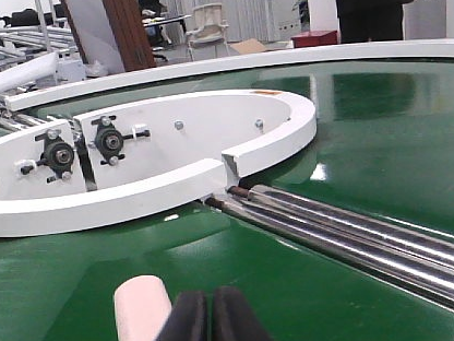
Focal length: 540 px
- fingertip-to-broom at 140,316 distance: 242 mm.
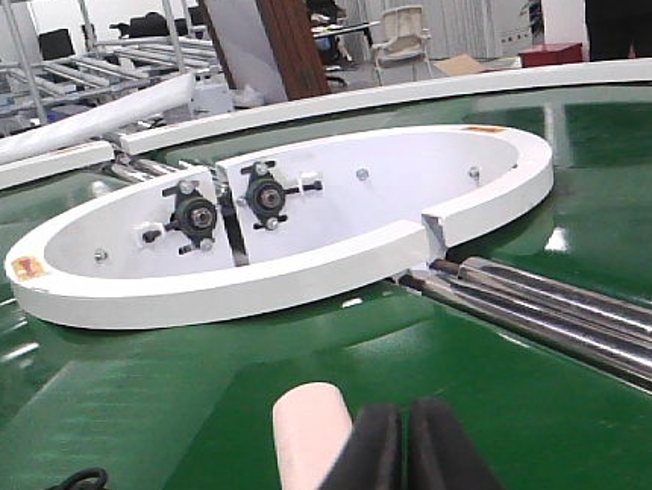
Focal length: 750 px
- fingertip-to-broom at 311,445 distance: 237 mm.
